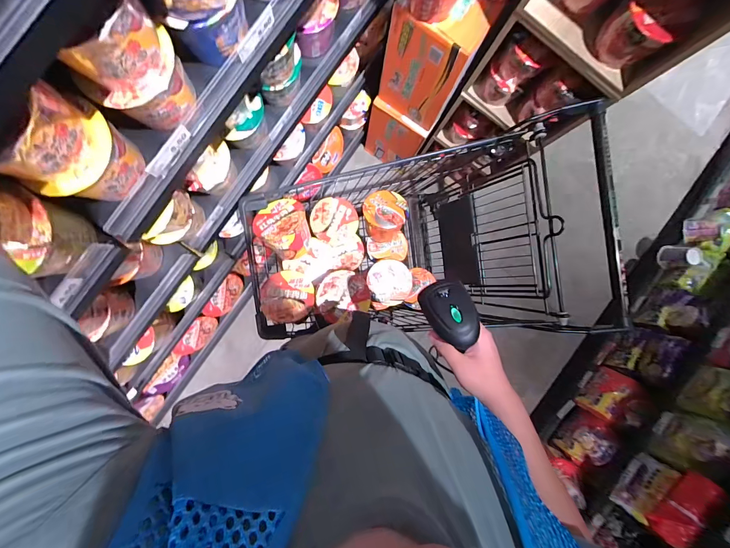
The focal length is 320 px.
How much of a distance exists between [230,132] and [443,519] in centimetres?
77.5

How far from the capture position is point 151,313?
0.802m

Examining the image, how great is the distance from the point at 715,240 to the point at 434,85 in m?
1.274

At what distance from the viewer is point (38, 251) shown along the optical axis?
1.369ft

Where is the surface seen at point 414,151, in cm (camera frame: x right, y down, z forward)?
(19.2, -47.2, 122.8)

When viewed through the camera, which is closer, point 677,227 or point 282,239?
point 282,239

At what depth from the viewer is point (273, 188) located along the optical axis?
1.090 metres

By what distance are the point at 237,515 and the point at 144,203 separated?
0.532m

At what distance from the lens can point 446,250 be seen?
102.0 centimetres

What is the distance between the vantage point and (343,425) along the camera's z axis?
0.929 ft

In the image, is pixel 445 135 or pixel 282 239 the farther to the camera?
pixel 445 135

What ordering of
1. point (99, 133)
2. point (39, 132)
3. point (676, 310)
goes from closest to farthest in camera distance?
1. point (39, 132)
2. point (99, 133)
3. point (676, 310)

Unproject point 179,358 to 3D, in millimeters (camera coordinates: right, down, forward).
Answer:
(-770, 351, 1319)

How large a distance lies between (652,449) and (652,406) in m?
0.170

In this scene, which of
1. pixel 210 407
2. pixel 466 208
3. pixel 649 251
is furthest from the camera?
pixel 649 251

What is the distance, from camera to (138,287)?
780 mm

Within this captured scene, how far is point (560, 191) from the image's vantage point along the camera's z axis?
171.2 cm

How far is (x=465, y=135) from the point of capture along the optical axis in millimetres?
1152

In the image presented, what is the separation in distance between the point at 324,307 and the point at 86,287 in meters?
0.459

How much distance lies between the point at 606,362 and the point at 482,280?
0.907m

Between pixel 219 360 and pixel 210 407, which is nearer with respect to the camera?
pixel 210 407

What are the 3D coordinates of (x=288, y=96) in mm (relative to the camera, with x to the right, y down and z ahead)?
(-186, -434, 777)

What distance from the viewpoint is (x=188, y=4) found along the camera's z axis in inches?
15.72
